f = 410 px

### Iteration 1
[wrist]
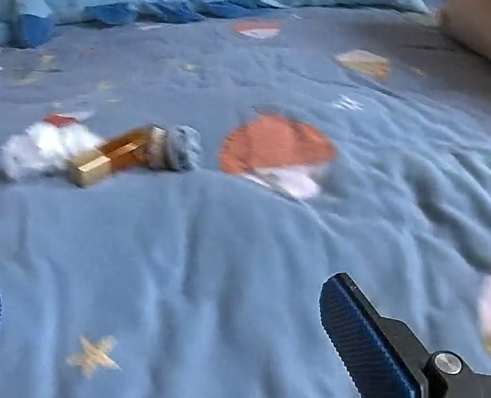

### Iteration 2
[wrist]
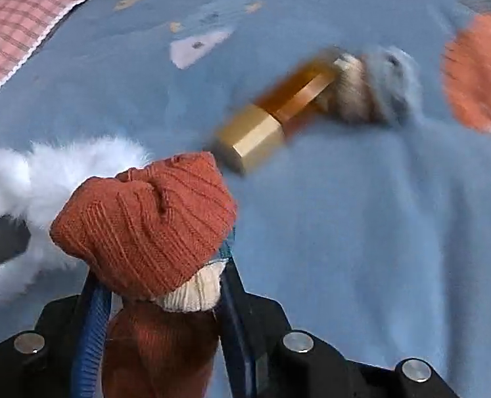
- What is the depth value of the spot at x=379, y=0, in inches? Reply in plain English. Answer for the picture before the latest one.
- The camera is 40.7 inches from the spot at x=379, y=0.
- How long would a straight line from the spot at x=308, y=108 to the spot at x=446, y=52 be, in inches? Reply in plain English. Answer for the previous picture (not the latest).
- That's roughly 18.8 inches.
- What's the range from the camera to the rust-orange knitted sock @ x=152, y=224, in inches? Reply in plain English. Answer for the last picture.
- It's 3.6 inches away.
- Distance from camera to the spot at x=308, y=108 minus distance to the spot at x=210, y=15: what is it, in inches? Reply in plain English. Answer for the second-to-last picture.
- Just about -20.9 inches.
